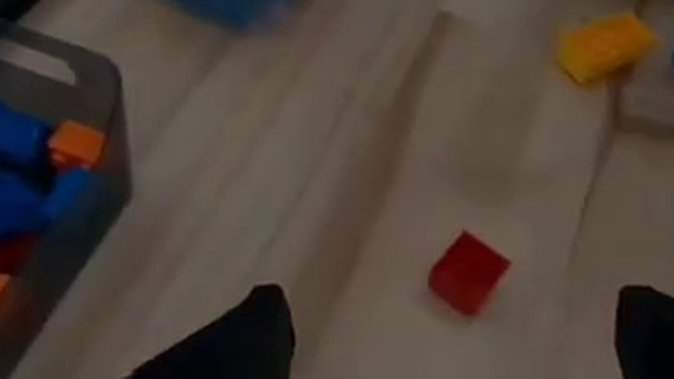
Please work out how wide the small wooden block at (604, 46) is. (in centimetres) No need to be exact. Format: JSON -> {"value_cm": 4}
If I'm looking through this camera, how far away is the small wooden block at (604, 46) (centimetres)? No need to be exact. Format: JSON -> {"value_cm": 48}
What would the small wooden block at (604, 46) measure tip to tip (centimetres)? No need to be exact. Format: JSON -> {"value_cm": 7}
